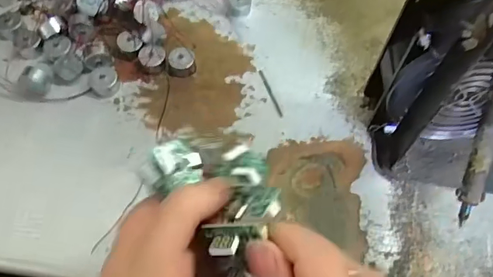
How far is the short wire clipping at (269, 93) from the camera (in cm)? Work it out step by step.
Opposite edges: (259, 70), (282, 117)
Physical size: about 4.7 cm
Size in pixels = sqrt((282 - 259)^2 + (117 - 70)^2) = 52 px
Focal length: about 450 px
Depth = focal length * physical size / size in pixels = 450 * 4.7 / 52 = 40.7 cm
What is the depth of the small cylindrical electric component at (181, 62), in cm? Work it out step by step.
Opposite edges: (181, 46), (181, 77)
Physical size: about 2.8 cm
Size in pixels = 77 - 46 = 31 px
Depth = focal length * physical size / size in pixels = 450 * 2.8 / 31 = 40.6 cm
